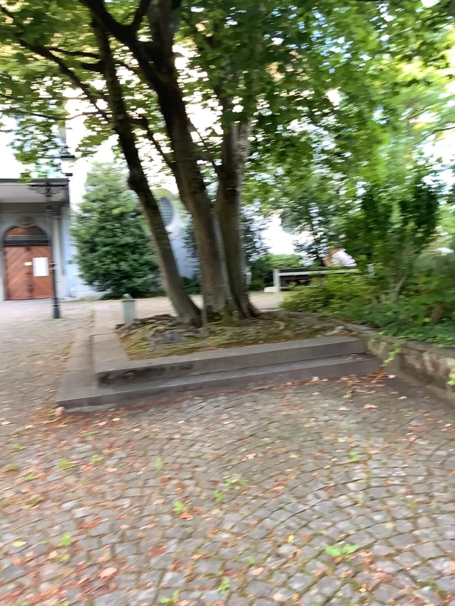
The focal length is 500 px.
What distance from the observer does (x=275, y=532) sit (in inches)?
90.0

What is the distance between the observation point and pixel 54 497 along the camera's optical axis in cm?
278

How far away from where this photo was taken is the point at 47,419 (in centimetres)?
414

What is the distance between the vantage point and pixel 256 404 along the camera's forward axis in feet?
13.9

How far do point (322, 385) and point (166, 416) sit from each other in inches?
57.8

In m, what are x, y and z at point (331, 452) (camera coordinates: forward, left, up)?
(3.13, -0.65, -0.97)

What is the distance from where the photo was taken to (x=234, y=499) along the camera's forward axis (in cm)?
262

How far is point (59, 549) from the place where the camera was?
2.29m

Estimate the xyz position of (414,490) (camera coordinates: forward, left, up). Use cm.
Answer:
(257, -96, -99)

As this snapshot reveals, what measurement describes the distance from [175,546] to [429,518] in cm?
116

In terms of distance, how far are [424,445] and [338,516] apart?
40.5 inches

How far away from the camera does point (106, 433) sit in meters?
3.75

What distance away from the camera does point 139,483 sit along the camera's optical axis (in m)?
2.89

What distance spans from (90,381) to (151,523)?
2.62 m

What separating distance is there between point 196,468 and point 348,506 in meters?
0.97

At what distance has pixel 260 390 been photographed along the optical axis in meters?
4.65

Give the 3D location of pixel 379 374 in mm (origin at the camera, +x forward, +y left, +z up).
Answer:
(4770, -1446, -736)
